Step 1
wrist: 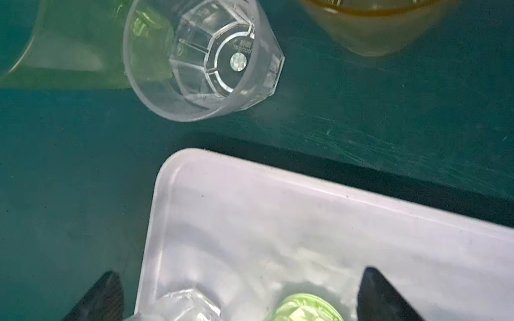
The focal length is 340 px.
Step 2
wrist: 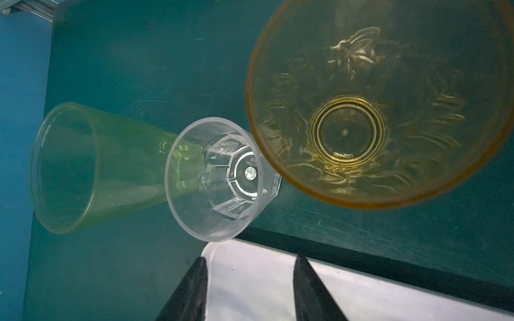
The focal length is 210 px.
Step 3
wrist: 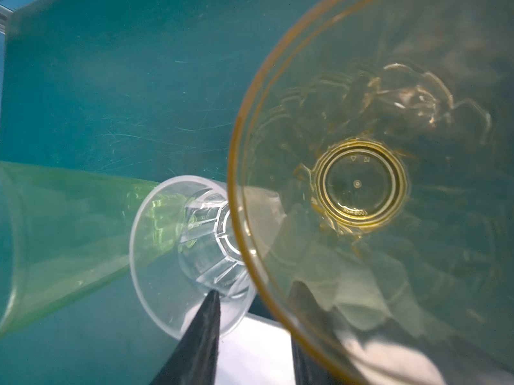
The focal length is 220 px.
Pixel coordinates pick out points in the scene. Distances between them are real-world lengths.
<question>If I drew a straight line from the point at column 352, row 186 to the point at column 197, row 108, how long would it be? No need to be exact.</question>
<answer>about 0.16 metres</answer>
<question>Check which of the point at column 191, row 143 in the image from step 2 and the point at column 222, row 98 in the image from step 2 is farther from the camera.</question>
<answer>the point at column 222, row 98 in the image from step 2</answer>
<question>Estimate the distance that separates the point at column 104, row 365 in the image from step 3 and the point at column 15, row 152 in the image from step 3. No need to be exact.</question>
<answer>about 0.33 metres</answer>
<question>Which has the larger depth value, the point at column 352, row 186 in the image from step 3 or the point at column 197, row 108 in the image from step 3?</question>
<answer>the point at column 197, row 108 in the image from step 3</answer>
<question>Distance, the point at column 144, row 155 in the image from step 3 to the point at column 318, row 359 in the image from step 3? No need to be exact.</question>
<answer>about 0.24 metres</answer>
